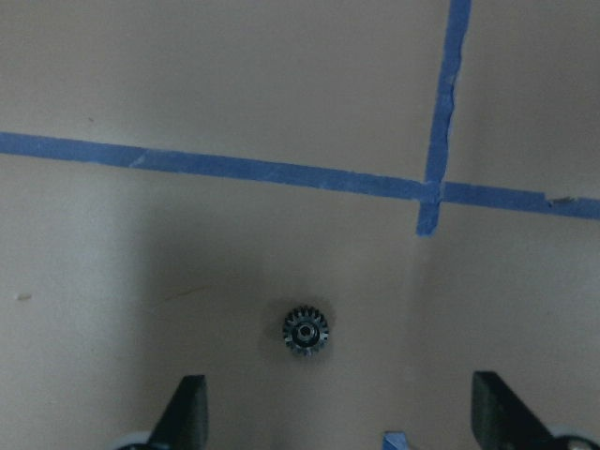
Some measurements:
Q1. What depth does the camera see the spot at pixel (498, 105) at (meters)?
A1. around 0.203 m

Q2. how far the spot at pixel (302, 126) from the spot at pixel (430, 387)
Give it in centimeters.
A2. around 14.5 cm

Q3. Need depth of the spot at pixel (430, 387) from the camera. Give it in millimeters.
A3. around 220 mm

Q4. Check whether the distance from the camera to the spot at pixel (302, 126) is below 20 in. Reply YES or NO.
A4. YES

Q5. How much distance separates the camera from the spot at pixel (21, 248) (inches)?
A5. around 8.3 in

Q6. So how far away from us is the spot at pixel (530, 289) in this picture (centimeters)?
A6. around 21.4 cm

